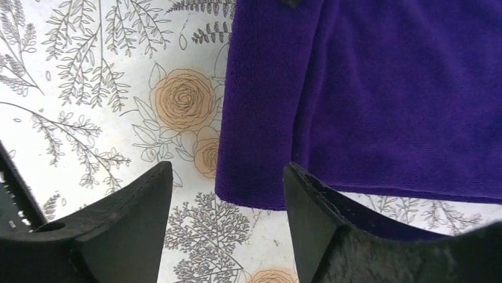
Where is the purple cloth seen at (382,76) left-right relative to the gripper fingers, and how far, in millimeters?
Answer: 96 mm right.
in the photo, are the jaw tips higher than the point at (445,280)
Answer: Yes.
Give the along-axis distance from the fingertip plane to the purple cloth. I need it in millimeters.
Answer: 70 mm.
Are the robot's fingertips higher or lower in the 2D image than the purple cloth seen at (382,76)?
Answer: Lower.
